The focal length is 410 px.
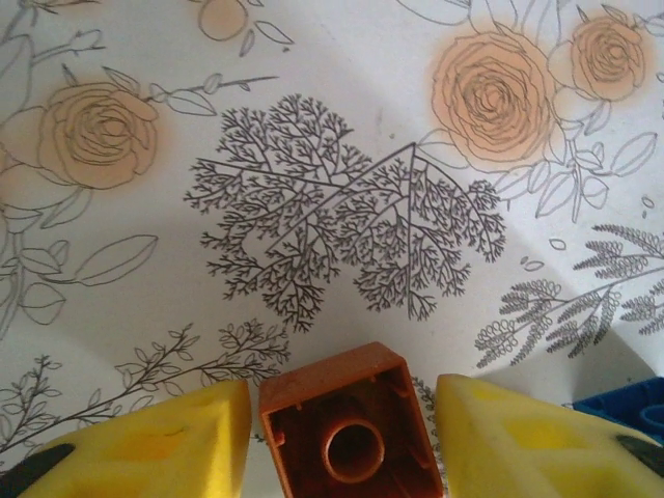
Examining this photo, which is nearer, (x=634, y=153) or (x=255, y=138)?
(x=255, y=138)

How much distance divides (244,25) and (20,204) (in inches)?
2.75

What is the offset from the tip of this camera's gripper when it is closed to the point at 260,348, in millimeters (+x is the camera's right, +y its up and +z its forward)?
(-21, 9, 8)

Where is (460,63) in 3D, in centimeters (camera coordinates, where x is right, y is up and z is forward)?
(3.5, 5.3, 11.4)

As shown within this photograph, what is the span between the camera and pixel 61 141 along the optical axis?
3.75 inches

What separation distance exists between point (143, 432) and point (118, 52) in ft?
0.286

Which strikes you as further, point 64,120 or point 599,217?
point 599,217

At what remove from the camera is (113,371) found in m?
0.096

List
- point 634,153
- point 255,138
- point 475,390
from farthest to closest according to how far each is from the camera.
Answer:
point 634,153 > point 255,138 > point 475,390

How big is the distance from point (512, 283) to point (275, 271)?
67mm

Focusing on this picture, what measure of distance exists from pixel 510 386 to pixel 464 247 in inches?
1.65

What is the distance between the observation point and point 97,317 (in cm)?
9.5

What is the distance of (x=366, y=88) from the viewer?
109mm

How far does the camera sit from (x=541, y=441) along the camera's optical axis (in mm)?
72

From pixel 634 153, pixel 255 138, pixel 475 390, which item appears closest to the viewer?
pixel 475 390

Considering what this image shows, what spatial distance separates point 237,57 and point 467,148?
6.7cm

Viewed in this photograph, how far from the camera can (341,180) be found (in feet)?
0.352

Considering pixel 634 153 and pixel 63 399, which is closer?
pixel 63 399

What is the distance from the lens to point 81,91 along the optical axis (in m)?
0.096

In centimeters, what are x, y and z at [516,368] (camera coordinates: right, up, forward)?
(5.1, -3.4, 11.4)

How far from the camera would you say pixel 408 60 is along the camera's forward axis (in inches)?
4.39

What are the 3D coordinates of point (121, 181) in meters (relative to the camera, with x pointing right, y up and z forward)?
(-0.052, 0.017, 0.097)

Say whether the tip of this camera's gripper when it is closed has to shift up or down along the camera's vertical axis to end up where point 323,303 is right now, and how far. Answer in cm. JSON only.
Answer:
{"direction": "up", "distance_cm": 2.0}

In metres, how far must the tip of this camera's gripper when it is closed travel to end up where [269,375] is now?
0.021

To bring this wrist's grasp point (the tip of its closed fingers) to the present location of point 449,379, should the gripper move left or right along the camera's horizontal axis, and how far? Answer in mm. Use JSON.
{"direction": "right", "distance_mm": 23}

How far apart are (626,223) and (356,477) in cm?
10.9

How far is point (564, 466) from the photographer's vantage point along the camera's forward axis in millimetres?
58
